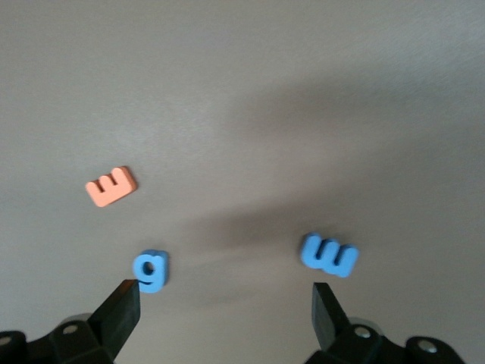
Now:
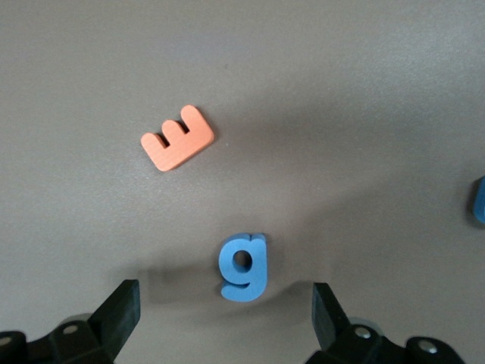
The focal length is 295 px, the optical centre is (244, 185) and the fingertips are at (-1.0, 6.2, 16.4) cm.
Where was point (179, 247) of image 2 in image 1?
[110, 258]
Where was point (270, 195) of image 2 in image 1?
[170, 226]
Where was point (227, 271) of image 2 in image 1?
[138, 274]
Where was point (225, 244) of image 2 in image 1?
[137, 257]
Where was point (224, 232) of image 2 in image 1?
[139, 248]
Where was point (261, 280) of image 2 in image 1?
[160, 280]
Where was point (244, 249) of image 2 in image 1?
[149, 260]
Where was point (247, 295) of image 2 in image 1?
[152, 289]
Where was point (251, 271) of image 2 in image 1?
[153, 274]
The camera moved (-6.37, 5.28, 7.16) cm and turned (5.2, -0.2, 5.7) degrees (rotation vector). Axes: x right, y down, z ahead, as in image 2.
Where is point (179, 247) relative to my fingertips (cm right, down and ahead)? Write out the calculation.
In image 1: (110, 258)
Lens distortion: small
Without the rotation = (110, 258) rotated by (-5.2, 0.2, -5.7) degrees = (117, 300)
Parallax in x = 117 - 179 = -62 px
Pixels from centre = 117 - 244 = -127 px
Depth = (focal length · move right - pixels from centre · move ahead) / parallax = (295 · (-6.37) - (-127) · 7.16) / (-62) = (-1879.15 - (-909.32)) / (-62) = -969.83 / (-62) = 15.6 cm
Right of the camera = (x - centre x) · depth / focal length = (179 - 244) · 15.6 / 295 = -3.4 cm
Down from the camera = (y - centre y) · depth / focal length = (247 - 185) · 15.6 / 295 = 3.3 cm
Offset = (right, down, depth) - fingertips = (-3.4, 3.3, 15.6) - (-1.0, 6.2, 16.4) = (-2.4, -2.9, -0.8) cm
Between the fingers? no
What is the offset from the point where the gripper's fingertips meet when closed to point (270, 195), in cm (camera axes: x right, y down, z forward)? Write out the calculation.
In image 1: (170, 226)
Lens distortion: small
Without the rotation = (170, 226) rotated by (-5.2, 0.2, -5.7) degrees = (176, 261)
Parallax in x = 176 - 270 = -94 px
Pixels from centre = 176 - 244 = -68 px
Depth = (focal length · move right - pixels from centre · move ahead) / parallax = (295 · (-6.37) - (-68) · 7.16) / (-94) = (-1879.15 - (-486.88)) / (-94) = -1392.27 / (-94) = 14.8 cm
Right of the camera = (x - centre x) · depth / focal length = (270 - 244) · 14.8 / 295 = 1.3 cm
Down from the camera = (y - centre y) · depth / focal length = (195 - 185) · 14.8 / 295 = 0.5 cm
Offset = (right, down, depth) - fingertips = (1.3, 0.5, 14.8) - (-1.0, 6.2, 16.4) = (2.3, -5.7, -1.6) cm
Between the fingers? no
